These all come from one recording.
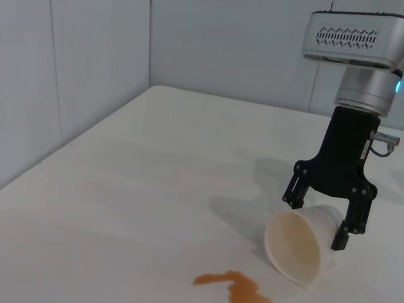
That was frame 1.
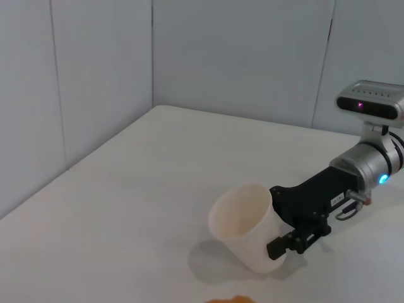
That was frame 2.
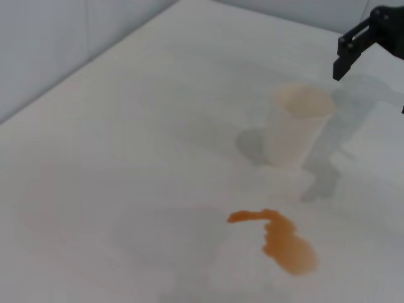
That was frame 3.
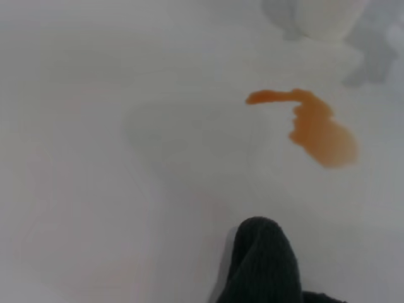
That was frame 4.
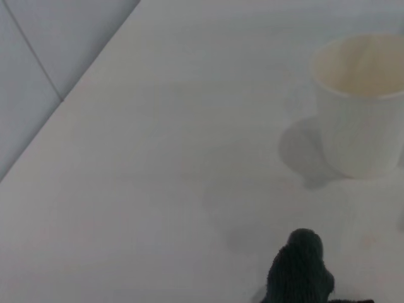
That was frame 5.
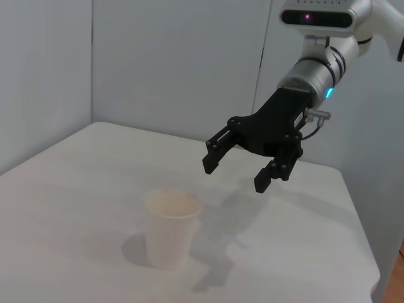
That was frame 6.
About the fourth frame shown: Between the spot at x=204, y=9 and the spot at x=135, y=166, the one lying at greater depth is the spot at x=204, y=9.
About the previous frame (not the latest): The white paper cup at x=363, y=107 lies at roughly 22.7 cm from the camera.
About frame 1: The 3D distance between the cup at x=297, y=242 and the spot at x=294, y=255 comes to 1.5 cm.
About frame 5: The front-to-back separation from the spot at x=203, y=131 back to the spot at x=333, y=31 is 7.8 cm.
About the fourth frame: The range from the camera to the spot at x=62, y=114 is 26.7 cm.
